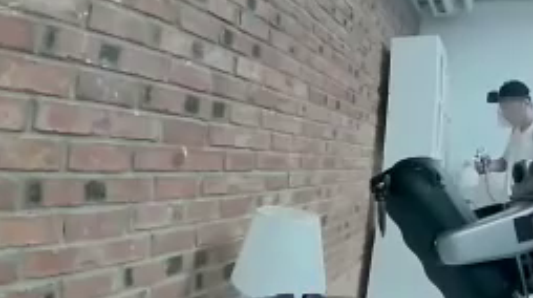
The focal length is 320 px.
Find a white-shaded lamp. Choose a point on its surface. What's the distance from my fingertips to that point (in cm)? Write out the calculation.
Where the fingertips would meet: at (314, 280), depth ≈ 11.0 cm
White-shaded lamp: at (282, 248), depth ≈ 64.3 cm
Forward = object depth - fingertip depth = 64.3 - 11.0 = 53.3 cm
Right of the fingertips ≈ -3.0 cm
Down from the fingertips ≈ 18.6 cm
Total distance = √(forward² + right² + down²) = √(53.3² + (-3.0)² + 18.6²) = 56.5 cm
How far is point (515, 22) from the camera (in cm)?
235.4
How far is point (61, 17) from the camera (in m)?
0.425
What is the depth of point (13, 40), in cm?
36.7
